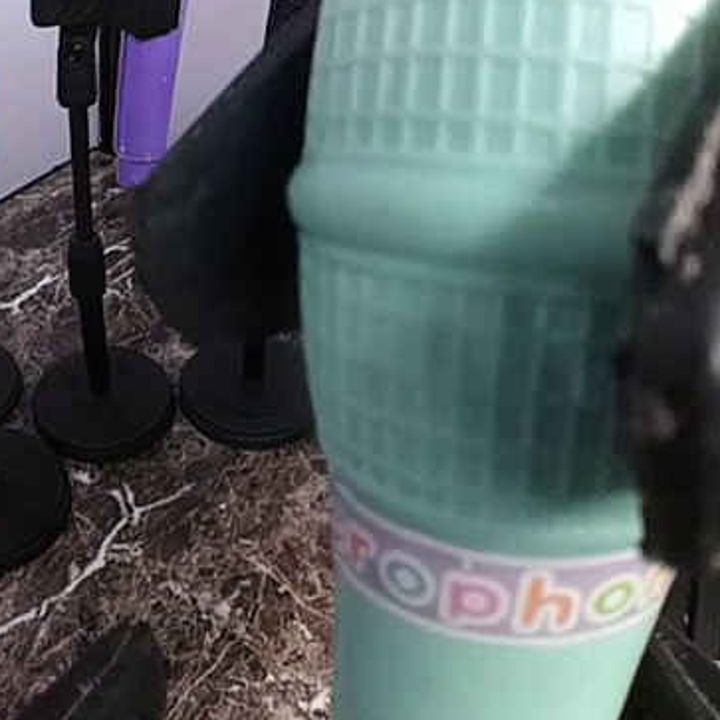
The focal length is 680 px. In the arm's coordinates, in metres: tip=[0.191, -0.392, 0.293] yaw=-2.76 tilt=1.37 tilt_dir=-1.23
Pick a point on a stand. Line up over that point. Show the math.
Stand: at (104, 405)
Spot straight below the gripper: (388, 658)
Gap right in the image ~ -0.156 m
Gap up in the image ~ 0.285 m
Image right, in the arm's axes = (cos(yaw), sin(yaw)) = (cos(-2.76), sin(-2.76)) = (-0.928, -0.372)
Image up, in the arm's axes = (-sin(yaw), cos(yaw)) = (0.372, -0.928)
Move = gap right * image right + gap up * image up = -0.156 * (-0.928, -0.372) + 0.285 * (0.372, -0.928) = (0.251, -0.206) m
Target = tip + move = (0.191, -0.392) + (0.251, -0.206) = (0.442, -0.598) m
Length of the move = sqrt(0.251**2 + (-0.206)**2) = 0.325 m
Lined up before the move (within 0.02 m)? 0.325 >= 0.02, so no
